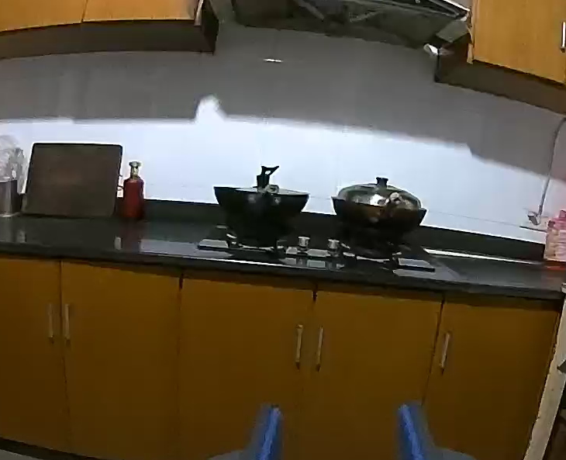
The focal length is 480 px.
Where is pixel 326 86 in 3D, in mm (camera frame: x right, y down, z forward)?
(160, -569, 1819)

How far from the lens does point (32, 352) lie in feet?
4.354

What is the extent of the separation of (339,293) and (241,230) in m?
0.412

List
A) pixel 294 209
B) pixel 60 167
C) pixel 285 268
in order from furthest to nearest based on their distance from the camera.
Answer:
1. pixel 60 167
2. pixel 294 209
3. pixel 285 268

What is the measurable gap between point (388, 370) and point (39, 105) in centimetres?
173.4

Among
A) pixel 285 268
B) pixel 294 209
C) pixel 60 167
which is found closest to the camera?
pixel 285 268

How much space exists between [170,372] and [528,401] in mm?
1158

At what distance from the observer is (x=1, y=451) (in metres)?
1.377

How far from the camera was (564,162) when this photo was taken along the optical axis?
1.842 meters

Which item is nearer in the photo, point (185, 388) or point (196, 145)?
point (185, 388)

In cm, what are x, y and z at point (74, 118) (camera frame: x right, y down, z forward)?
(-87.2, -48.4, 181.8)

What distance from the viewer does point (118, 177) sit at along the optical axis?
1.806 meters

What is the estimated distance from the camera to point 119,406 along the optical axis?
4.439ft

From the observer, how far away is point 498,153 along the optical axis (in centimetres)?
184.0

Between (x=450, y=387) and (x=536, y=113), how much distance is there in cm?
126.0

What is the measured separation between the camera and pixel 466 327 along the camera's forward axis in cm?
132.5

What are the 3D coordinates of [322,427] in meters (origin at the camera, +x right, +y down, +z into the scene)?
(0.115, 0.599, 1.364)

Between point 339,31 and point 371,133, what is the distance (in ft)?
1.396

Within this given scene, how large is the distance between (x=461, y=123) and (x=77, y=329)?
5.285 feet

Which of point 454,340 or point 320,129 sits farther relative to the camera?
point 320,129

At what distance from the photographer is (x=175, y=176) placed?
72.51 inches

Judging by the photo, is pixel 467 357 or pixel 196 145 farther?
pixel 196 145

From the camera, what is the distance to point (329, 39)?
1802 mm
